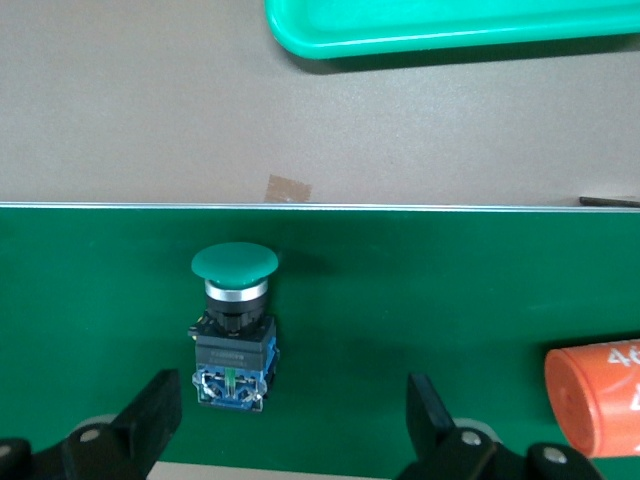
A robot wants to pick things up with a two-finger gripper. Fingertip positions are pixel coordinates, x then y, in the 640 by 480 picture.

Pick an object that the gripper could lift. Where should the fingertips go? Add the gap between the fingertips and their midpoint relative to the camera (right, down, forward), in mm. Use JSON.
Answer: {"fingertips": [[186, 324], [296, 331]], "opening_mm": 57, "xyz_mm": [-41, 44, 195]}

